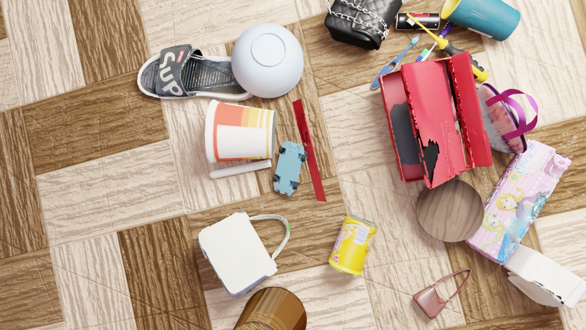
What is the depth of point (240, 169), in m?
0.863
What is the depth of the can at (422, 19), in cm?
81.9
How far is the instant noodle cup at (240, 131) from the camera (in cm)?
82.8
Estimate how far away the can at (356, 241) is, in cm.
80.6
